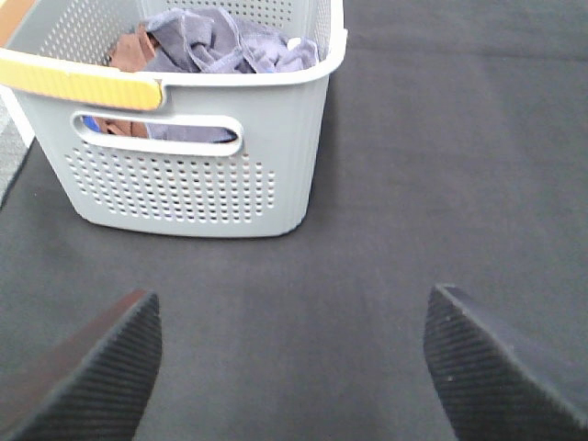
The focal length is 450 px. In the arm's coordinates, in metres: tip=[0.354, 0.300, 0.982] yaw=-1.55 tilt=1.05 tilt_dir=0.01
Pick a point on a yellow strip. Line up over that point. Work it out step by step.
Yellow strip: pixel (58, 78)
Where the gripper would land: below the image
Offset right in the image ≈ -0.144 m
Offset up in the image ≈ 0.191 m
Image right, in the arm's axes = (cos(yaw), sin(yaw)) = (cos(-1.55), sin(-1.55)) = (0.021, -1.000)
Image up, in the arm's axes = (-sin(yaw), cos(yaw)) = (1.000, 0.021)
Move = offset right * image right + offset up * image up = -0.144 * (0.021, -1.000) + 0.191 * (1.000, 0.021) = (0.188, 0.148) m
New position = tip + move = (0.354, 0.300) + (0.188, 0.148) = (0.542, 0.448) m
Length of the move = sqrt(0.188^2 + 0.148^2) = 0.239 m
Lined up before moving (within 0.02 m)? 0.239 >= 0.02, so no
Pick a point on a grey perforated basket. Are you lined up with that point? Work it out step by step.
Grey perforated basket: pixel (243, 187)
Where the gripper would land: below the image
Offset right in the image ≈ -0.032 m
Offset up in the image ≈ 0.195 m
Image right, in the arm's axes = (cos(yaw), sin(yaw)) = (cos(-1.55), sin(-1.55)) = (0.021, -1.000)
Image up, in the arm's axes = (-sin(yaw), cos(yaw)) = (1.000, 0.021)
Move = offset right * image right + offset up * image up = -0.032 * (0.021, -1.000) + 0.195 * (1.000, 0.021) = (0.194, 0.036) m
New position = tip + move = (0.354, 0.300) + (0.194, 0.036) = (0.548, 0.336) m
Length of the move = sqrt(0.194^2 + 0.036^2) = 0.197 m
Lined up (within 0.02 m)? 0.197 >= 0.02, so no
